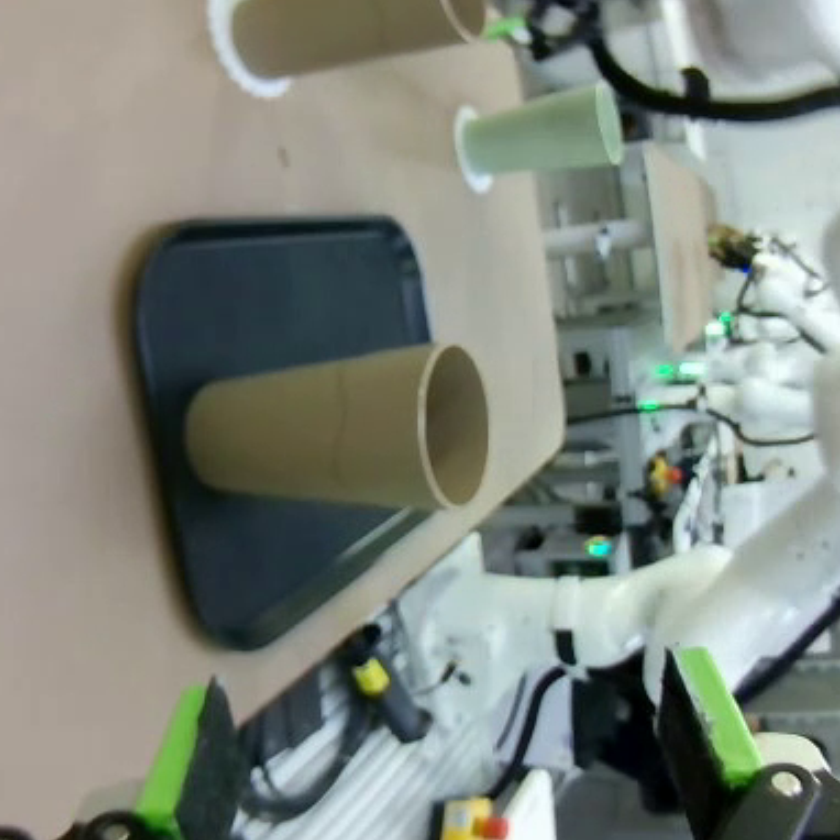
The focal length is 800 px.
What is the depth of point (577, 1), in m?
0.534
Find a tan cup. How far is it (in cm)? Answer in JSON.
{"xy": [383, 427], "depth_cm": 37.2}
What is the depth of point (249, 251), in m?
0.512
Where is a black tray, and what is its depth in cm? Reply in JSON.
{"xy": [238, 295], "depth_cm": 50.0}
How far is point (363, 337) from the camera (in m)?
0.629
